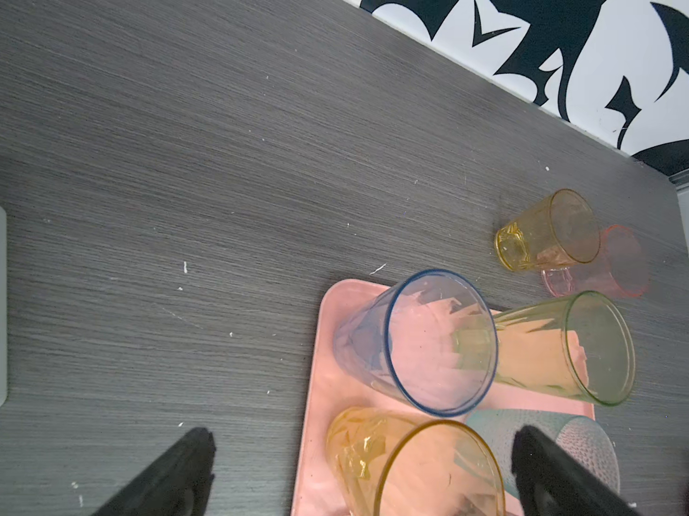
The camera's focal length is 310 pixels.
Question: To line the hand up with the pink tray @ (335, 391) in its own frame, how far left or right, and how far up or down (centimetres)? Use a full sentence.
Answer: To line the gripper up with the pink tray @ (335, 391) in its own frame, it should move 2.1 cm to the left and 14.4 cm down.

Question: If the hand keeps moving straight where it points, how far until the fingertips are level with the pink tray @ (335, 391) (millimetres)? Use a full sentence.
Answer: Counting only the direction the gripper points, the pink tray @ (335, 391) is ahead of the jaw tips by 156 mm.

